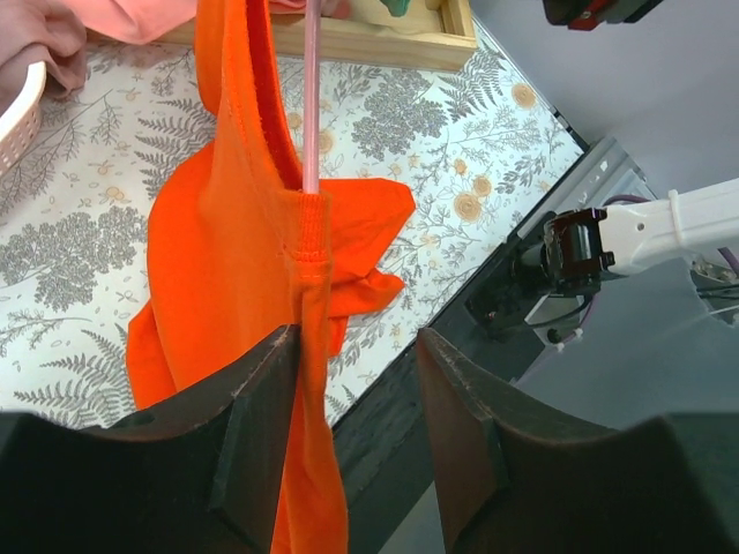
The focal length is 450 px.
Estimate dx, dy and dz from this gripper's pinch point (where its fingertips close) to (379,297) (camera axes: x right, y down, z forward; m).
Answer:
(0.022, -0.001, 0.343)

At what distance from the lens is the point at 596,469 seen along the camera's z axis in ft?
0.143

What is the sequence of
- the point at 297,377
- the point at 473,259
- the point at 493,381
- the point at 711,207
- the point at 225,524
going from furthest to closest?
1. the point at 473,259
2. the point at 711,207
3. the point at 297,377
4. the point at 493,381
5. the point at 225,524

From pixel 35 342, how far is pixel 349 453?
313mm

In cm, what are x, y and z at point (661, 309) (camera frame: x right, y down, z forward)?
(44.3, 4.2, 66.0)

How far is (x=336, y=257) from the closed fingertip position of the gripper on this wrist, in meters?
0.338

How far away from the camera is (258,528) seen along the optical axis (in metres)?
0.094

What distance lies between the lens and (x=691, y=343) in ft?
2.182

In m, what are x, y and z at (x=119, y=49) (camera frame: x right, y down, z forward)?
(-0.258, -0.249, 0.479)

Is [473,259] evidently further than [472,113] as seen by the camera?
No

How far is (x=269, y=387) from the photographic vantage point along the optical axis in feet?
0.342

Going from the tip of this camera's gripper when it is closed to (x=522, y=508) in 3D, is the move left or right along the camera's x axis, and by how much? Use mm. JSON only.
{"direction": "right", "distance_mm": 23}

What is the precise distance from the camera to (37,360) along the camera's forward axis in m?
0.397

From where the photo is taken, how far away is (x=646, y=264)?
1.400ft

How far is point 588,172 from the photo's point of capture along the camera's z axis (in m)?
0.670

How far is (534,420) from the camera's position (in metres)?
0.073

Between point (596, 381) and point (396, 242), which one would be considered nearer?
point (396, 242)

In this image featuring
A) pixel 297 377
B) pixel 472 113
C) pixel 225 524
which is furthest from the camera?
pixel 472 113

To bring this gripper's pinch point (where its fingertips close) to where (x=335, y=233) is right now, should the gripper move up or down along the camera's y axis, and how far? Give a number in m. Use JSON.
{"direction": "up", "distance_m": 0.069}

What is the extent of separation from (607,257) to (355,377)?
0.920ft

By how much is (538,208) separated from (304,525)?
0.563 meters

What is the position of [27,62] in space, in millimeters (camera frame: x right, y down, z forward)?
(-272, -178, 365)

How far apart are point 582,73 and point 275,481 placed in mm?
733

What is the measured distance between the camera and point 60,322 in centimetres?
40.9

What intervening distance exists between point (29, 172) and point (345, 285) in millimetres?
323

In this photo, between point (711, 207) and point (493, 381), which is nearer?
point (493, 381)

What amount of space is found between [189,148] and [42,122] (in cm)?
13.8
